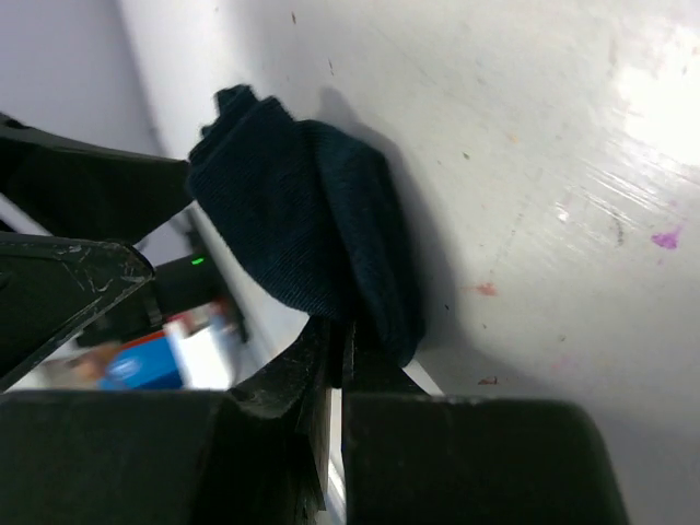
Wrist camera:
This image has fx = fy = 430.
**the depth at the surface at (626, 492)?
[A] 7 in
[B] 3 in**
[B] 3 in

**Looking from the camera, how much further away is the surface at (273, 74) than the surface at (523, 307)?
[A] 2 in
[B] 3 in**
[B] 3 in

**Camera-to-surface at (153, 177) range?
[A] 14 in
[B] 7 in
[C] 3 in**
[B] 7 in

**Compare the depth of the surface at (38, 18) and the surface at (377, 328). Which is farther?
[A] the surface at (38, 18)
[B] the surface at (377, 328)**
[A] the surface at (38, 18)

